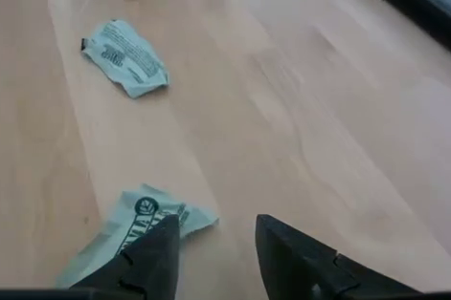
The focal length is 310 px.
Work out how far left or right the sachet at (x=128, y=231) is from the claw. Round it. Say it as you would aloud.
Left by three centimetres.

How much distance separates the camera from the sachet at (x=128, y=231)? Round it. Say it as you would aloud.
Eleven centimetres.

